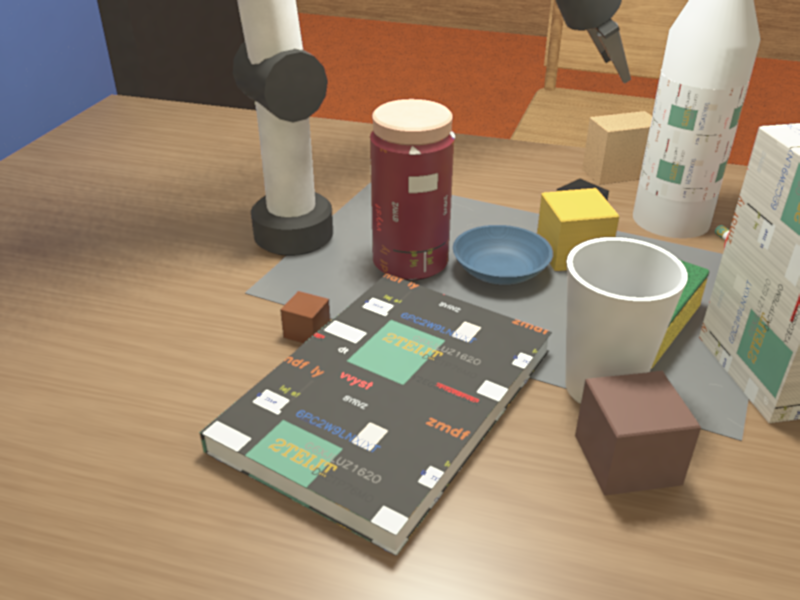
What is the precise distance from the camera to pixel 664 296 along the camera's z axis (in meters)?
0.48

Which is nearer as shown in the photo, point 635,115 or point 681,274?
point 681,274

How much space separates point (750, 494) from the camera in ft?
1.60

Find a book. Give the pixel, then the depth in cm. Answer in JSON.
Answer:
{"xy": [380, 407], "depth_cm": 52.4}

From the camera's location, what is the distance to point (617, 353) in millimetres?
511

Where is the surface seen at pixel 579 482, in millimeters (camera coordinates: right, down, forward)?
(117, 119, 497)

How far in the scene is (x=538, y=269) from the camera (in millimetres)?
661

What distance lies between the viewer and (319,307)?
60.6 cm

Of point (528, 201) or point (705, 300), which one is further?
point (528, 201)

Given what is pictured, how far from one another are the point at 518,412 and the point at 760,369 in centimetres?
17.3

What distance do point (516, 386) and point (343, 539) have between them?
17.6cm

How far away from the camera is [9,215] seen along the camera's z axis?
2.583ft

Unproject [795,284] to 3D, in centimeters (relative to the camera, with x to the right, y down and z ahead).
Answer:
(25.6, -1.0, 49.6)

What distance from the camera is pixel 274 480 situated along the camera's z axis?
48.7cm

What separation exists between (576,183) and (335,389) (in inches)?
14.36

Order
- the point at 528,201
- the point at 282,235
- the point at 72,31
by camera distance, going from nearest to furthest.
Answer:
the point at 282,235
the point at 528,201
the point at 72,31

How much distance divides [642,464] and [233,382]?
297 mm

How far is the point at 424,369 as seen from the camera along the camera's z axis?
557 millimetres
